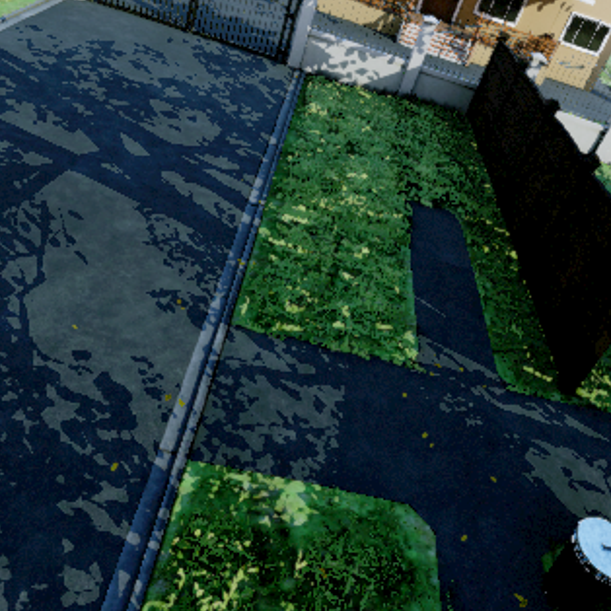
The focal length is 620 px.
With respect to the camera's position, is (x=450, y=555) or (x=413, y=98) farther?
(x=413, y=98)

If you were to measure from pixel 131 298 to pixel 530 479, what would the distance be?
568 cm

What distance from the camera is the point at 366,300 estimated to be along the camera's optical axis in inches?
385

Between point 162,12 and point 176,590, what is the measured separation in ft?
57.2

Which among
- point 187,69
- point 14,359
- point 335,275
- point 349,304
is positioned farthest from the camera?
point 187,69

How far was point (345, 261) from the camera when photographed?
10558mm

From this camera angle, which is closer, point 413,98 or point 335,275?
point 335,275

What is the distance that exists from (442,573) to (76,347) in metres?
4.84

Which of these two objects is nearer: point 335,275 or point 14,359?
point 14,359

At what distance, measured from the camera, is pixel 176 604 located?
5761mm

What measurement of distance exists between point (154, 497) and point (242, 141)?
8.66 metres

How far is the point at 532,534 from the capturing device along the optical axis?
7.19 meters

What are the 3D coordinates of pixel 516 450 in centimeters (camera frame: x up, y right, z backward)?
(-187, 277, -814)

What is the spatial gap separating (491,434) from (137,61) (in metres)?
12.1

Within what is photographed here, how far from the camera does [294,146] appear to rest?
13.6 m

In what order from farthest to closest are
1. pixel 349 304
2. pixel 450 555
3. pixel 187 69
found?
pixel 187 69 > pixel 349 304 > pixel 450 555

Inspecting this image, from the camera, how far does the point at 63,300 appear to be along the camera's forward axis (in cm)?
820

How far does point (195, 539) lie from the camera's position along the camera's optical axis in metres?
6.21

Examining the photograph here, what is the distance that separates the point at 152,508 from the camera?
640 cm

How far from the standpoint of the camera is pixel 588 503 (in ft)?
25.3

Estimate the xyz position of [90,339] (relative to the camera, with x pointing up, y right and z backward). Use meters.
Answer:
(-0.39, -2.61, -7.83)

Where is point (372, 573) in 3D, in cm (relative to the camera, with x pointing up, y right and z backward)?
(-263, 68, -636)

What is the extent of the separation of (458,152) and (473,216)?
3.36 m
